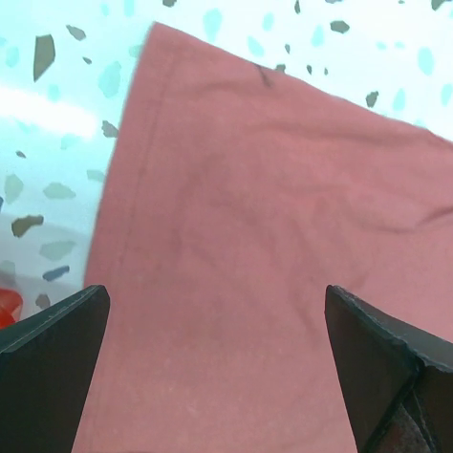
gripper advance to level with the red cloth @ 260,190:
0.106 m
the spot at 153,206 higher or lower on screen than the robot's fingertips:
higher
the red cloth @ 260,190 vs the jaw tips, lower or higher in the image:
higher
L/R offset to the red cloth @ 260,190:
right by 0.025 m
